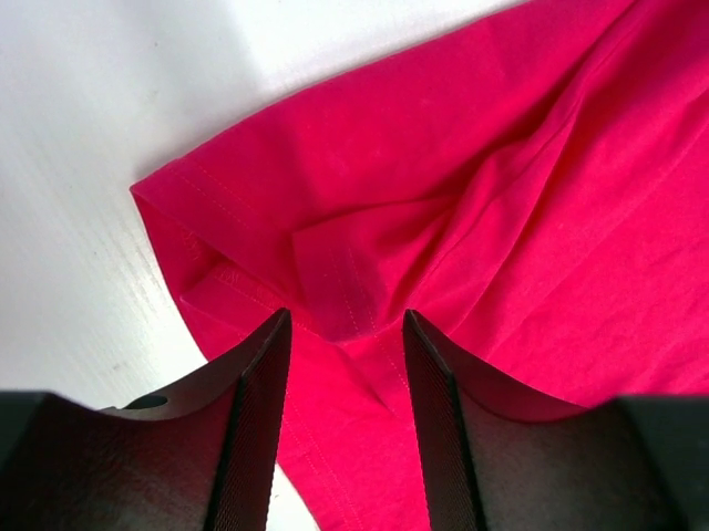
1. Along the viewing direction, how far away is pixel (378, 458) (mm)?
Pixel (378, 458) sits about 237 millimetres away.
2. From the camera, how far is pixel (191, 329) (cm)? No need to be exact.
18 centimetres or so.
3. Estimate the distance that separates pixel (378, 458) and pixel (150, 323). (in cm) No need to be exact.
My estimate is 14 centimetres.
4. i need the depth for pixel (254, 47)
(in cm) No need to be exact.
Somewhere near 16 centimetres.
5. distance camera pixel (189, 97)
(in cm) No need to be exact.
16 centimetres, roughly.
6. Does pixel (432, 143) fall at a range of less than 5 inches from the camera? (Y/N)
N
